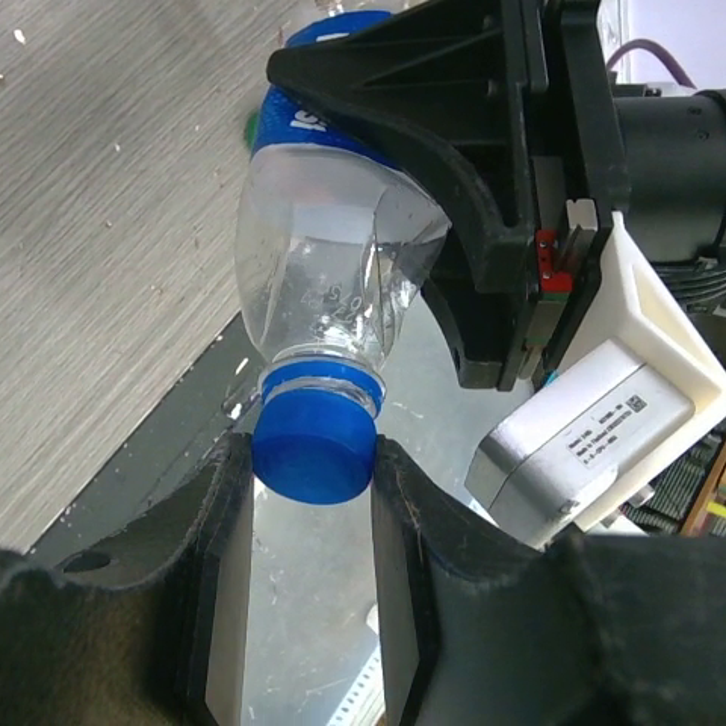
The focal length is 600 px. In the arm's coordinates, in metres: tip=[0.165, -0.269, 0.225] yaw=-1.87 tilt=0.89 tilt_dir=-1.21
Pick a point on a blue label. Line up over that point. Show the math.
Blue label: at (285, 121)
Where the gripper would land: (13, 288)
Gap right in the picture ≈ 0.043 m
Gap up in the picture ≈ 0.074 m
Picture right, in the arm's axes = (cos(yaw), sin(yaw)) = (cos(-1.87), sin(-1.87)) = (-0.295, -0.956)
Picture up, in the arm's axes = (-sin(yaw), cos(yaw)) = (0.956, -0.295)
Move = gap right × picture right + gap up × picture up = 0.043 × (-0.295, -0.956) + 0.074 × (0.956, -0.295) = (0.058, -0.063) m
Goal = tip + move = (0.165, -0.269) + (0.058, -0.063) = (0.223, -0.332) m
Length of the move = √(0.058² + (-0.063)²) = 0.086 m
Already lined up (within 0.02 m)? 0.086 ≥ 0.02, so no
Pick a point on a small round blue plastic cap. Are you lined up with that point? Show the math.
Small round blue plastic cap: at (315, 437)
Where the gripper would land: (13, 288)
Gap right in the picture ≈ -0.013 m, after correcting for the viewing angle (in raw pixels, the point is right of the landing spot)
Gap up in the picture ≈ 0.011 m, after correcting for the viewing angle (in raw pixels, the point is below the landing spot)
Picture right, in the arm's axes = (cos(yaw), sin(yaw)) = (cos(-1.87), sin(-1.87)) = (-0.295, -0.956)
Picture up, in the arm's axes = (-sin(yaw), cos(yaw)) = (0.956, -0.295)
Move = gap right × picture right + gap up × picture up = -0.013 × (-0.295, -0.956) + 0.011 × (0.956, -0.295) = (0.014, 0.009) m
Goal = tip + move = (0.165, -0.269) + (0.014, 0.009) = (0.179, -0.260) m
Length of the move = √(0.014² + 0.009²) = 0.017 m
Lined up (within 0.02 m)? 0.017 < 0.02, so yes
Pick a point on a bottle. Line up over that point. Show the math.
Bottle: at (339, 233)
Where the gripper would land: (13, 288)
Gap right in the picture ≈ 0.028 m
Gap up in the picture ≈ 0.045 m
Picture right, in the arm's axes = (cos(yaw), sin(yaw)) = (cos(-1.87), sin(-1.87)) = (-0.295, -0.956)
Picture up, in the arm's axes = (-sin(yaw), cos(yaw)) = (0.956, -0.295)
Move = gap right × picture right + gap up × picture up = 0.028 × (-0.295, -0.956) + 0.045 × (0.956, -0.295) = (0.035, -0.040) m
Goal = tip + move = (0.165, -0.269) + (0.035, -0.040) = (0.200, -0.309) m
Length of the move = √(0.035² + (-0.040)²) = 0.053 m
Already lined up (within 0.02 m)? 0.053 ≥ 0.02, so no
